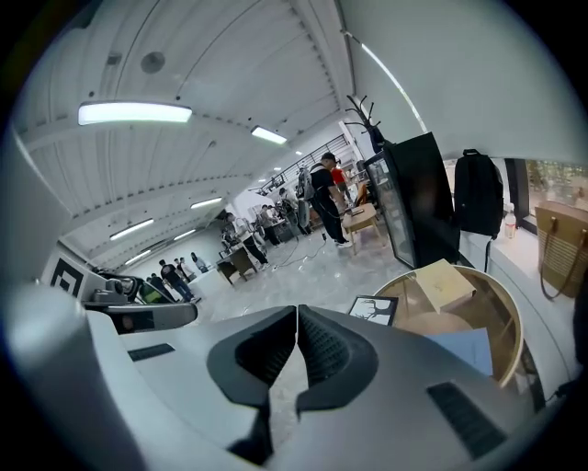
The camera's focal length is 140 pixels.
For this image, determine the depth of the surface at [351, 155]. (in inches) I'd estimate 168.1 in.
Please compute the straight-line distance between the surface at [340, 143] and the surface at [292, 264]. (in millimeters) I get 4363 mm.
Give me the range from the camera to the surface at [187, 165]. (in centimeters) Roughly 249.3 cm from the viewpoint.
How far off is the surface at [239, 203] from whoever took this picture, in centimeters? I'd estimate 496.1 cm.
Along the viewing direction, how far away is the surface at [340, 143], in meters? The surface at [340, 143] sits about 4.208 m away.
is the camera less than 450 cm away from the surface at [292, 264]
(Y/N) Y
